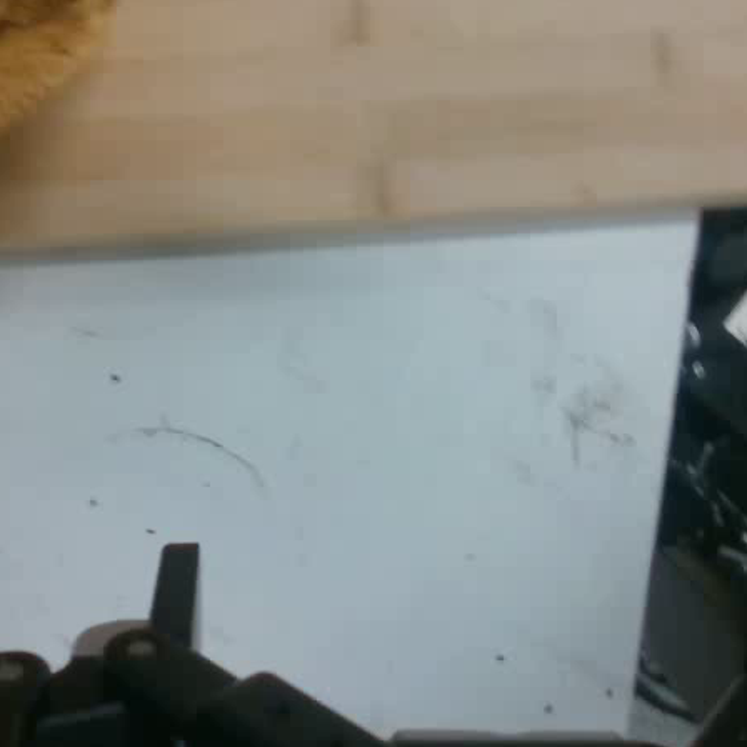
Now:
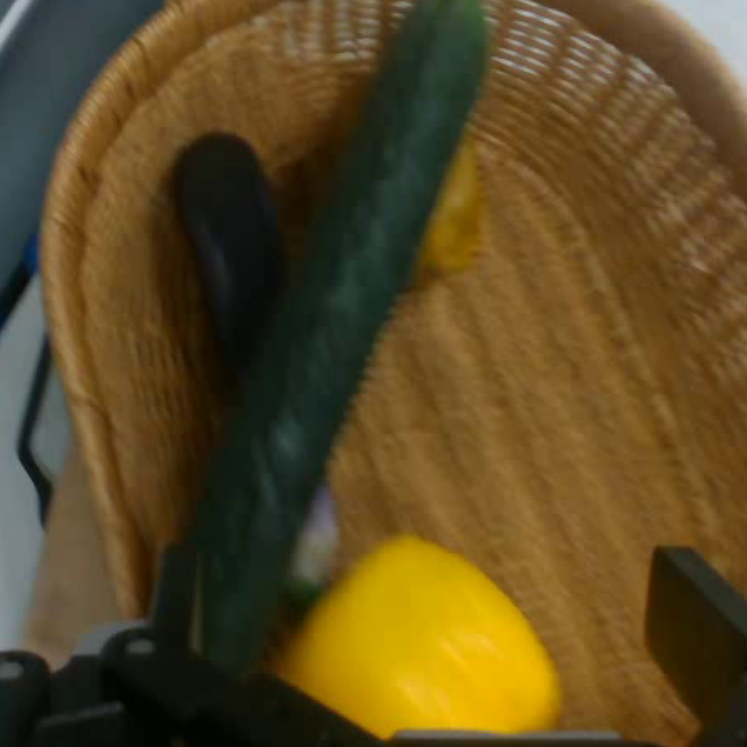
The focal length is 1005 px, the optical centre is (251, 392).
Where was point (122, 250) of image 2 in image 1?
out of view
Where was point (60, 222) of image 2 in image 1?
out of view
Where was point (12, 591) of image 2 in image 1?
out of view
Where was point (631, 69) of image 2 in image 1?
out of view
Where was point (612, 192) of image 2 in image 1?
out of view
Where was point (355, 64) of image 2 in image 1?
out of view
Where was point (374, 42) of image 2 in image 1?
out of view
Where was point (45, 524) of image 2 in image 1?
out of view
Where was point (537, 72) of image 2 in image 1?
out of view
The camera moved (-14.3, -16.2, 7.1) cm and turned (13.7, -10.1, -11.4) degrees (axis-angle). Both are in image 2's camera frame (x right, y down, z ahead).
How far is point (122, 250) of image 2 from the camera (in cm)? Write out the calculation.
In image 1: out of view, so can't triangulate
Depth ≈ 40.6 cm
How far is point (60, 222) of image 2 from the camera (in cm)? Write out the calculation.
In image 1: out of view, so can't triangulate
Depth ≈ 36.2 cm
